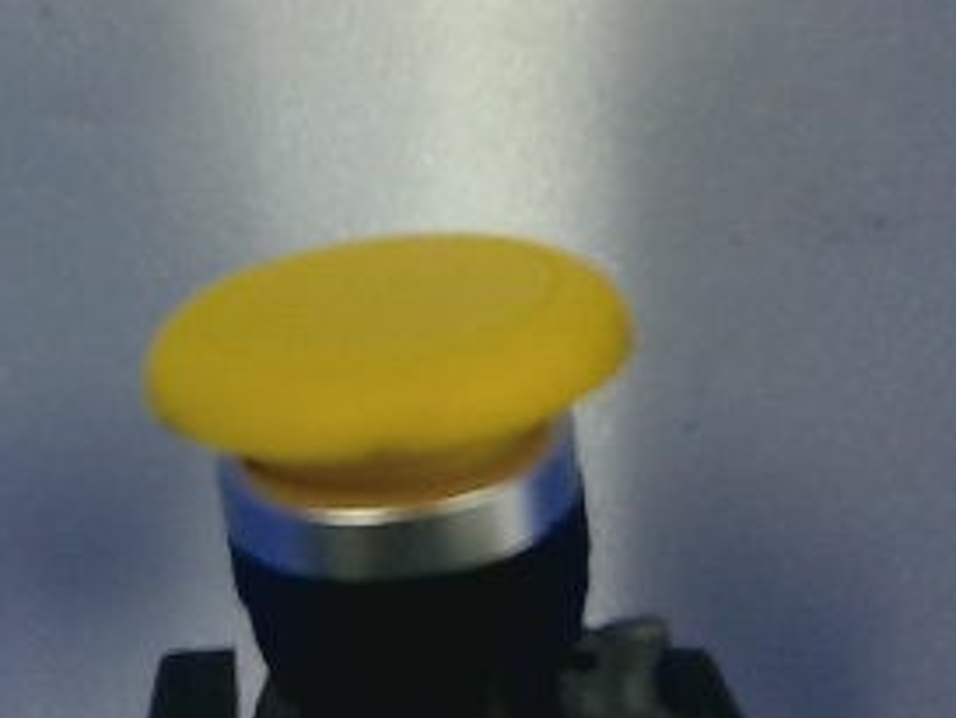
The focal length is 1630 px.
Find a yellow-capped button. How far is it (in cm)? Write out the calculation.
Location: (397, 359)
Edges: (148, 362), (621, 362)
Size in the image = 621 − 148 = 473 px
Real size ≈ 4.3 cm
Depth = focal length × real size ÷ size in the image = 1630 × 4.3 ÷ 473 = 14.8 cm
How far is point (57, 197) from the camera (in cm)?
19.1
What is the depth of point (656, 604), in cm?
19.9
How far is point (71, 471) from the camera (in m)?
0.199
